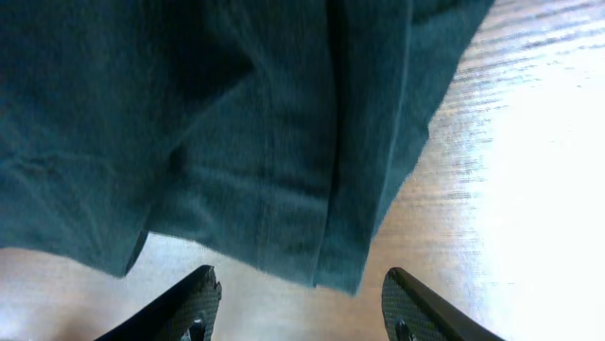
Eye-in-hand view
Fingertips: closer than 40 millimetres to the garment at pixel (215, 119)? Nope
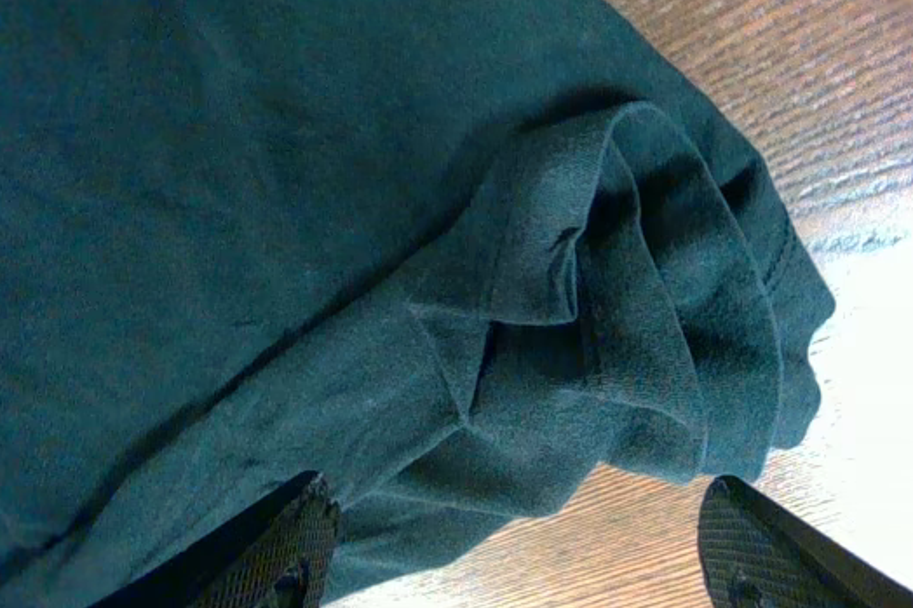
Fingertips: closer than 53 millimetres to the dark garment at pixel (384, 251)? Nope
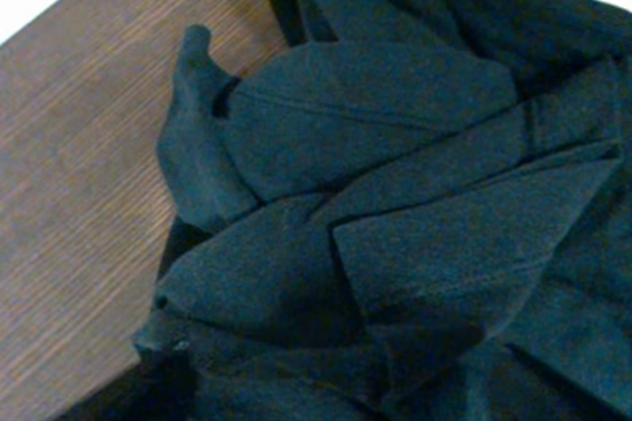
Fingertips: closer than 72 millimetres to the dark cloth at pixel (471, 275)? Yep
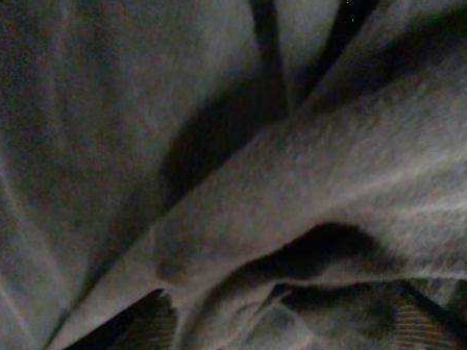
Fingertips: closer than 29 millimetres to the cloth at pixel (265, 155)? Nope
